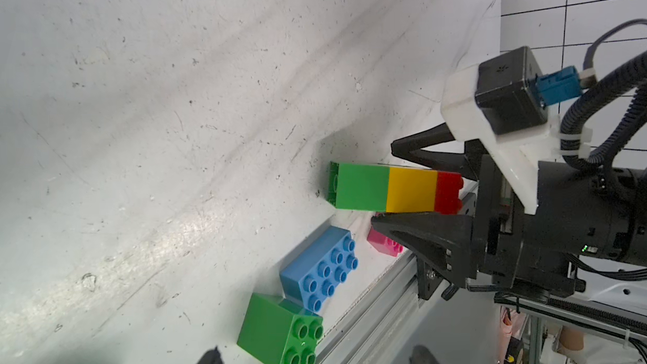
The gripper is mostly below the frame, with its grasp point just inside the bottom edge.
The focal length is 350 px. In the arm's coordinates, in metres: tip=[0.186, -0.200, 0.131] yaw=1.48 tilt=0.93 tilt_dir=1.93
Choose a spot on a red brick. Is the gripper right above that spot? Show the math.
Red brick: pixel (449, 192)
Going straight down, the gripper lands at: (302, 363)
Offset right in the image ~ 0.207 m
Offset up in the image ~ 0.009 m
Image right, in the arm's axes = (cos(yaw), sin(yaw)) = (cos(1.48), sin(1.48)) = (0.091, 0.996)
Image up, in the arm's axes = (-sin(yaw), cos(yaw)) = (-0.996, 0.091)
Move = offset right * image right + offset up * image up = 0.207 * (0.091, 0.996) + 0.009 * (-0.996, 0.091) = (0.010, 0.207) m
Goal = tip + move = (0.186, -0.200) + (0.010, 0.207) = (0.196, 0.007) m
Distance to move = sqrt(0.010**2 + 0.207**2) = 0.207 m
Lined up (within 0.02 m)? 0.207 >= 0.02, so no
